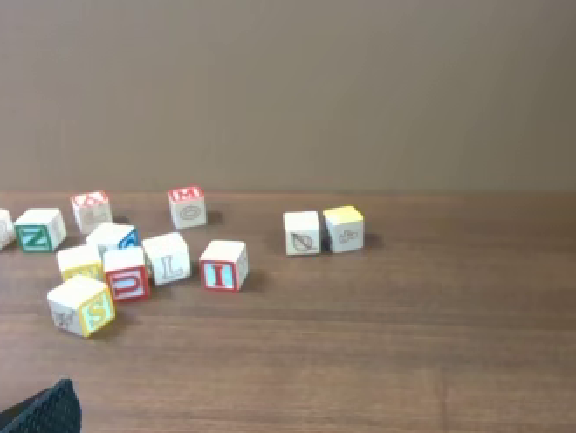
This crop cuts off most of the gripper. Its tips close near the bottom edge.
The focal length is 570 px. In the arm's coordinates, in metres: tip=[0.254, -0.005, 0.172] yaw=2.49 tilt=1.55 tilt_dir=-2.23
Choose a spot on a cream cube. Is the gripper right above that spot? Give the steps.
Cream cube: pixel (166, 247)
Spot straight below the gripper: below the picture
Gap right in the picture ~ -0.149 m
Gap up in the picture ~ 0.331 m
Picture right, in the arm's axes = (cos(yaw), sin(yaw)) = (cos(2.49), sin(2.49)) = (-0.795, 0.606)
Picture up, in the arm's axes = (-sin(yaw), cos(yaw)) = (-0.606, -0.795)
Move = gap right * picture right + gap up * picture up = -0.149 * (-0.795, 0.606) + 0.331 * (-0.606, -0.795) = (-0.082, -0.353) m
Goal = tip + move = (0.254, -0.005) + (-0.082, -0.353) = (0.172, -0.358) m
Distance to move = sqrt((-0.082)**2 + (-0.353)**2) = 0.362 m
Lined up (within 0.02 m)? 0.362 >= 0.02, so no
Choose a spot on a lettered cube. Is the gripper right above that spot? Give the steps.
Lettered cube: pixel (81, 301)
Spot straight below the gripper: below the picture
Gap right in the picture ~ -0.187 m
Gap up in the picture ~ 0.256 m
Picture right, in the arm's axes = (cos(yaw), sin(yaw)) = (cos(2.49), sin(2.49)) = (-0.795, 0.606)
Picture up, in the arm's axes = (-sin(yaw), cos(yaw)) = (-0.606, -0.795)
Move = gap right * picture right + gap up * picture up = -0.187 * (-0.795, 0.606) + 0.256 * (-0.606, -0.795) = (-0.006, -0.317) m
Goal = tip + move = (0.254, -0.005) + (-0.006, -0.317) = (0.248, -0.322) m
Distance to move = sqrt((-0.006)**2 + (-0.317)**2) = 0.317 m
Lined up (within 0.02 m)? 0.317 >= 0.02, so no
